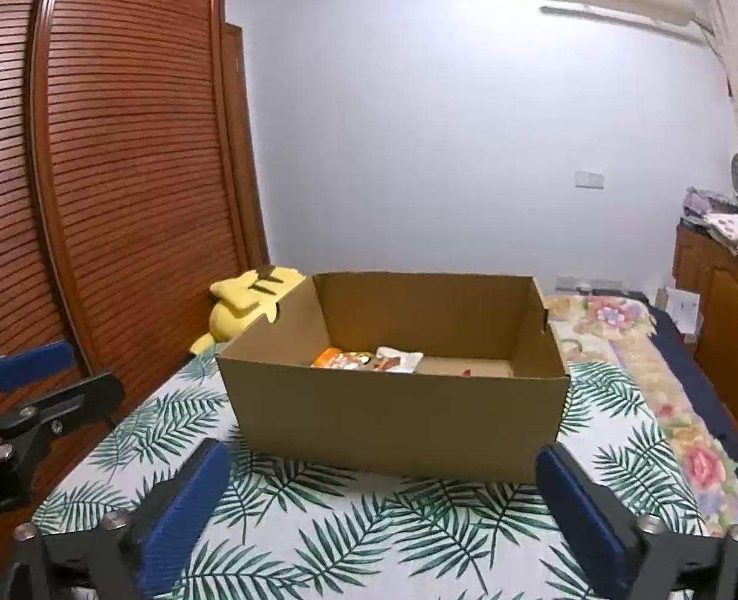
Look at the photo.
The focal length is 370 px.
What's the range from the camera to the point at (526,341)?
About 41.1 centimeters.
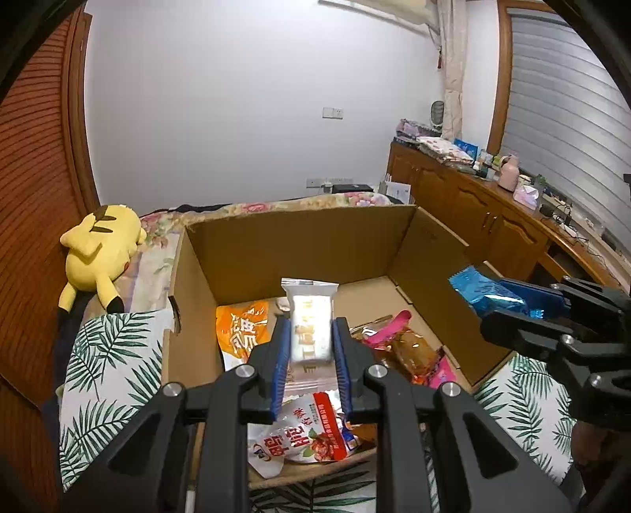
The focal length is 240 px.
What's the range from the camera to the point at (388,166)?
About 206.4 centimeters.
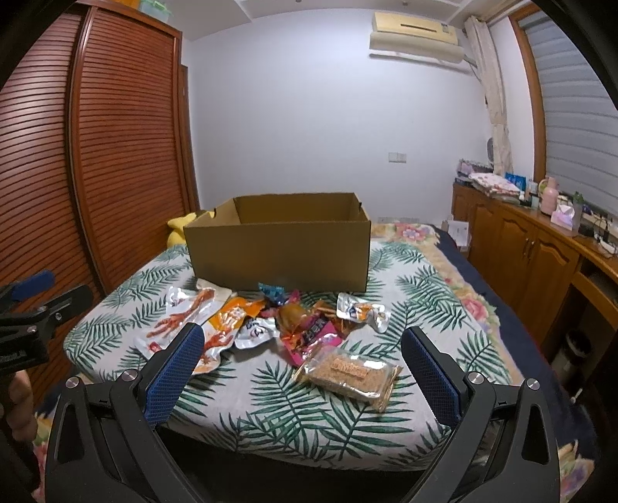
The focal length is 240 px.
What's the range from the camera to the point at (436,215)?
About 207.2 centimeters.
